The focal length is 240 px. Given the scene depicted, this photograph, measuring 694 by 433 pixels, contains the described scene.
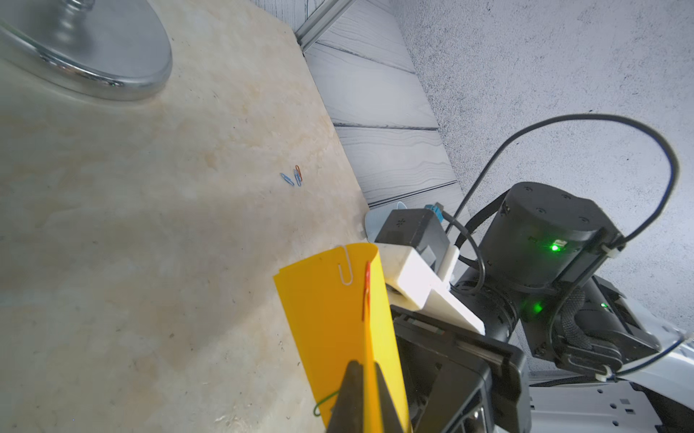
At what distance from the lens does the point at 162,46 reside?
0.809 ft

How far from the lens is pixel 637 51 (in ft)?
1.392

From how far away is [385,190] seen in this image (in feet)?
2.116

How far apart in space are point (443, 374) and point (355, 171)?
0.567 m

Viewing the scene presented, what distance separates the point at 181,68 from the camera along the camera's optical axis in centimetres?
28.1

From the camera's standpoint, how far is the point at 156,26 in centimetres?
24.7

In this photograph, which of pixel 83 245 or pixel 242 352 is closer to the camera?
pixel 83 245

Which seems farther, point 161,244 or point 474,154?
point 474,154

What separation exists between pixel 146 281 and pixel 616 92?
751 mm

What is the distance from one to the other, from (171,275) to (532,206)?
0.935ft

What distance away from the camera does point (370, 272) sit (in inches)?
3.88

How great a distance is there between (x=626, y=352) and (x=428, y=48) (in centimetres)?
58.3

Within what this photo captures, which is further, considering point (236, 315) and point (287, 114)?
point (287, 114)

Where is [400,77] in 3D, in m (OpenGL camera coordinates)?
(0.106, 0.335, -0.568)

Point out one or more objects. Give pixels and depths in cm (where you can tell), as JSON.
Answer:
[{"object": "worktop", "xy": [150, 224], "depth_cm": 21.1}, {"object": "red clip", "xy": [366, 296], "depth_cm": 9.2}, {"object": "white clip", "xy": [347, 272]}, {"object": "green clip", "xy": [322, 402]}]

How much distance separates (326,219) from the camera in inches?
17.29

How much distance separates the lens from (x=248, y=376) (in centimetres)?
24.4

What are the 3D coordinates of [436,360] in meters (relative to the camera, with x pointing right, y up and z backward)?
(0.047, -0.073, -0.144)
